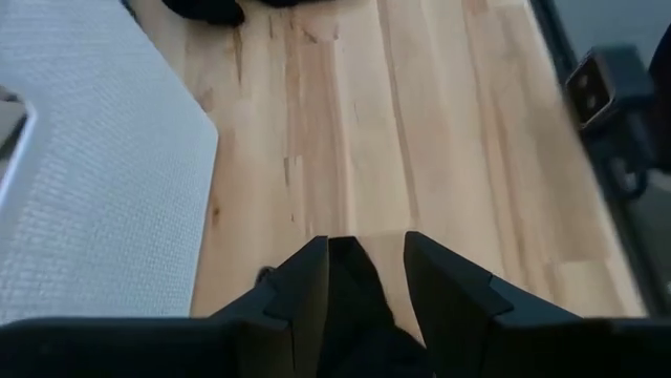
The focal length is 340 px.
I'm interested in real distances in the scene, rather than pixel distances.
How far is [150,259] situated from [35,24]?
145 millimetres

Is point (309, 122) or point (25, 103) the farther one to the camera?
point (309, 122)

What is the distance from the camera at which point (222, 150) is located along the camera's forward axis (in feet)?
1.095

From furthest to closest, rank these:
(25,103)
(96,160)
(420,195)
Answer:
(420,195) > (96,160) > (25,103)

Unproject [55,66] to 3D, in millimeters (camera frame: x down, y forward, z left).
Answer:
(-62, 166, 140)

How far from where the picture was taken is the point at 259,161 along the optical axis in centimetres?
32.1

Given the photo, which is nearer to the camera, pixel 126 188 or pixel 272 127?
pixel 126 188

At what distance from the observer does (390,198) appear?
28.4 centimetres

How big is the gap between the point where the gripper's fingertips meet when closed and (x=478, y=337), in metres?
0.050

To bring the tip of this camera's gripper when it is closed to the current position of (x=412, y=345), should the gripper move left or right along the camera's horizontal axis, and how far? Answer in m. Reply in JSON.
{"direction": "right", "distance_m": 0.042}

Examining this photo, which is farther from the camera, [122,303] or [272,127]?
[272,127]

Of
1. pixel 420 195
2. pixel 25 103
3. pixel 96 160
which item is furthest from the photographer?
pixel 420 195

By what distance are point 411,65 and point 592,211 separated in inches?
7.68

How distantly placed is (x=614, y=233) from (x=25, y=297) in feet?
1.155

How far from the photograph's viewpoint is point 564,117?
27.8 cm

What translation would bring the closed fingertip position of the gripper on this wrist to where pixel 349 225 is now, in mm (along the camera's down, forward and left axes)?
(8, 174, 1)

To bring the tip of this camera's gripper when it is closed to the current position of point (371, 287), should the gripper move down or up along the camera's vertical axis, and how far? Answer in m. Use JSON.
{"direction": "down", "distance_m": 0.052}

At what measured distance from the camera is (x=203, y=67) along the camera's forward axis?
0.375 meters

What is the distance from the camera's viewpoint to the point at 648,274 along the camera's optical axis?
9.10 inches

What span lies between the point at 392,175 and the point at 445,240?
69 mm

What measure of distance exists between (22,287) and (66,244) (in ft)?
0.086

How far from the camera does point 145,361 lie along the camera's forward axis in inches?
1.38

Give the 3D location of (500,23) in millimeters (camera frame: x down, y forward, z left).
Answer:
(-160, 320, -154)

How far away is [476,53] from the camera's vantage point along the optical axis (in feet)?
1.031

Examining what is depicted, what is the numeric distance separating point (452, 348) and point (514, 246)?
21.0 centimetres

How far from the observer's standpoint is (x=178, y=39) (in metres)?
0.399

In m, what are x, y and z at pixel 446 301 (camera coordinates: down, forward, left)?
(0.025, 0.076, -0.024)
